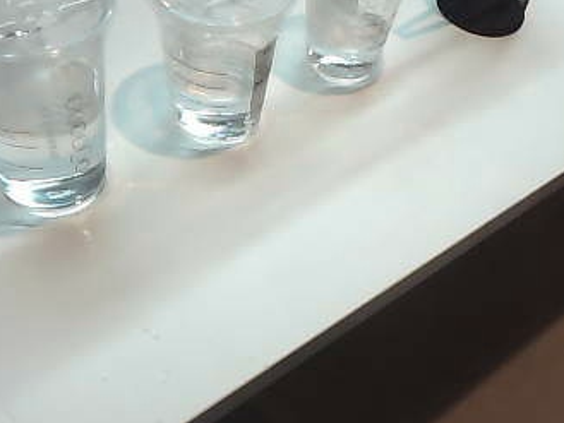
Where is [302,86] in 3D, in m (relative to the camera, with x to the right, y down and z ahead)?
(0.017, -0.101, 0.626)

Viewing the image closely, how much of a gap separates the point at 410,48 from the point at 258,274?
10.83 inches

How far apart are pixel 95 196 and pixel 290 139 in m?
0.148

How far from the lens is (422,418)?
1.194 m

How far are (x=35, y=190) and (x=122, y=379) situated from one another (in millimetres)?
133

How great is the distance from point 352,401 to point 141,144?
748mm

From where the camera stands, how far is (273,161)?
572mm

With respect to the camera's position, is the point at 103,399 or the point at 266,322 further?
the point at 266,322

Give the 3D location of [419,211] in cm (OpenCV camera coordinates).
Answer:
(9.9, 0.0, 55.6)

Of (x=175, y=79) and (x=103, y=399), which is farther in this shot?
(x=175, y=79)

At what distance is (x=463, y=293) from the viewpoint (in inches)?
53.03

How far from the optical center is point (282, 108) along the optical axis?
0.608m

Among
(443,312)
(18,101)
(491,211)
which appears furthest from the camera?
(443,312)

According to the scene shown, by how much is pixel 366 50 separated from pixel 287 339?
24.6 centimetres

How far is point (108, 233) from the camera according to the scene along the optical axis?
1.704ft

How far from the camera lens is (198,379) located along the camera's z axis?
0.460 meters

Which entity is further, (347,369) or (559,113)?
(347,369)

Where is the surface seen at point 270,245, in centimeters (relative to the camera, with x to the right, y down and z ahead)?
(-0.8, 2.3, 52.4)

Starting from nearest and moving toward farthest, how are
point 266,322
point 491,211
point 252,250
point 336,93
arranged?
point 266,322 → point 252,250 → point 491,211 → point 336,93

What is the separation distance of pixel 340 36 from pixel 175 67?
13.6cm

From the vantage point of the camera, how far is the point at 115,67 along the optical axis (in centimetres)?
61.8

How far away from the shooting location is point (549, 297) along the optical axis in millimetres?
1362

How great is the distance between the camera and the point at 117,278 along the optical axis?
49.9 centimetres
